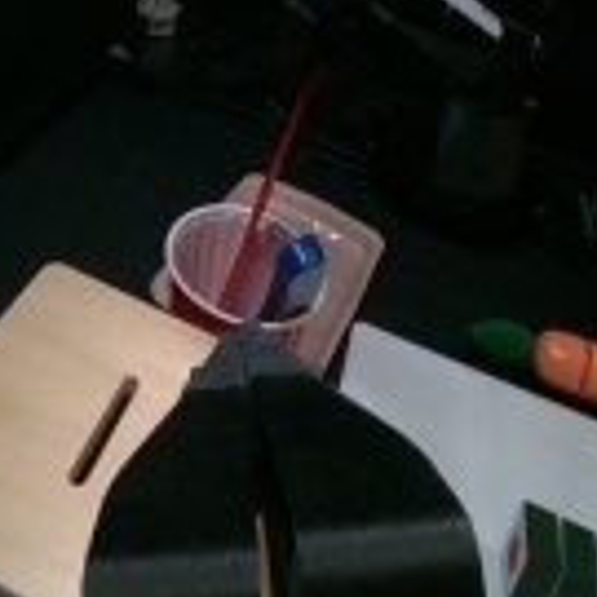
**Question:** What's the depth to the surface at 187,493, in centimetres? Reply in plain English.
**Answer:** In this image, the depth of the surface at 187,493 is roughly 9.0 cm.

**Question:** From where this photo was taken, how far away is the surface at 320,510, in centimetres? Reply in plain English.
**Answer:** Looking through the camera, the surface at 320,510 is about 8.7 cm away.

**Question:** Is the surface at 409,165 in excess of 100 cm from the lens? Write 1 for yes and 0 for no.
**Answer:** 0

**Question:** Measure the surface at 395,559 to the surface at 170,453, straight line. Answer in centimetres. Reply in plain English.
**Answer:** Taking depth into account, the surface at 395,559 and the surface at 170,453 are 3.8 cm apart.

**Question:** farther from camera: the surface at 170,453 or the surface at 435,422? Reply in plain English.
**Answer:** From the camera's viewpoint, the farther of the surface at 170,453 and the surface at 435,422 is the surface at 435,422.

